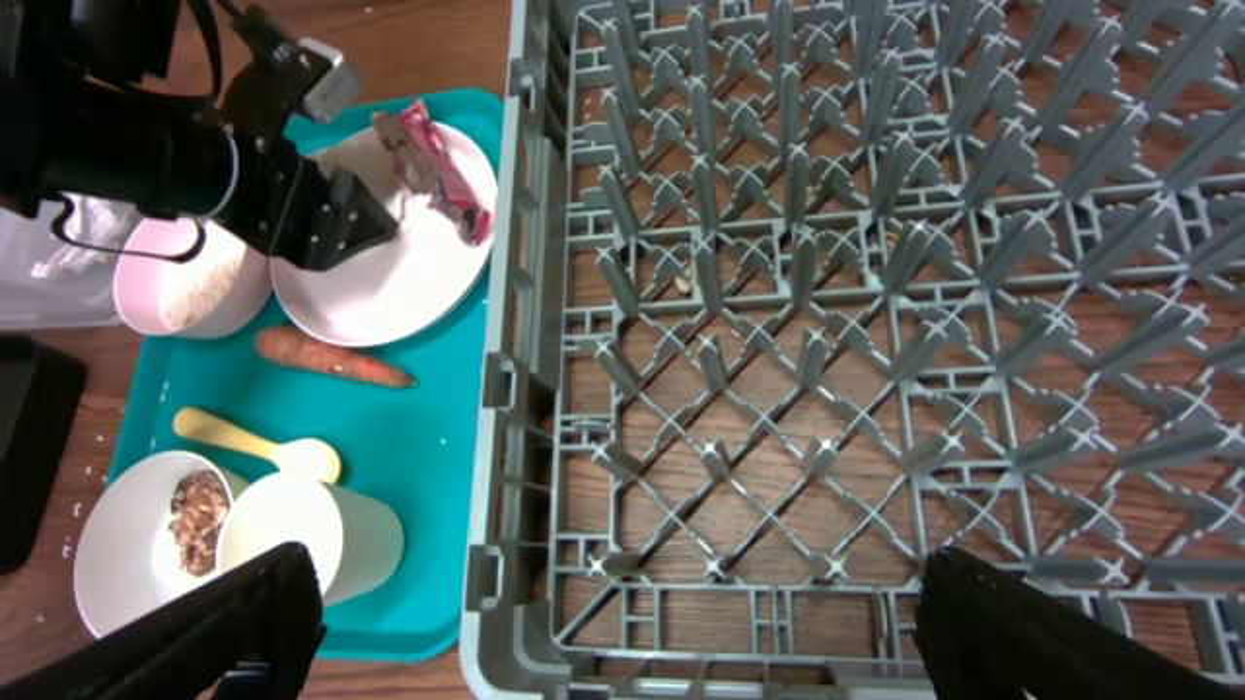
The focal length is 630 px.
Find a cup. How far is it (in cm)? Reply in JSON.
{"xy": [292, 508], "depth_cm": 34.3}
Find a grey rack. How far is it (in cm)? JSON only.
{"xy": [866, 347], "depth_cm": 36.5}
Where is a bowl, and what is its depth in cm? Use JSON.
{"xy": [131, 576], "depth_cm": 41.6}
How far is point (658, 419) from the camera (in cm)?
39.1
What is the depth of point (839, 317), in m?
0.37
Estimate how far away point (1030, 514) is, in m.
0.32
